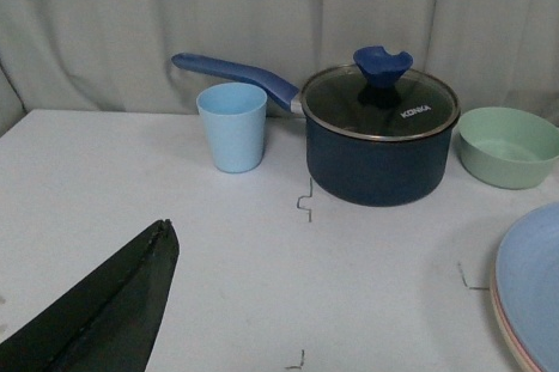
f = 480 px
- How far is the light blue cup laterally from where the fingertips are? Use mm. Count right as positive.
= -91
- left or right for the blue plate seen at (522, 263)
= right
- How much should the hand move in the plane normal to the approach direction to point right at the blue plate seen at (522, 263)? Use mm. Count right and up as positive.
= [168, -239]
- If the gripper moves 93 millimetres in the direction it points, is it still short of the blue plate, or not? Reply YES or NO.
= YES.
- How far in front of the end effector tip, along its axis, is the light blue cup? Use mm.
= 367
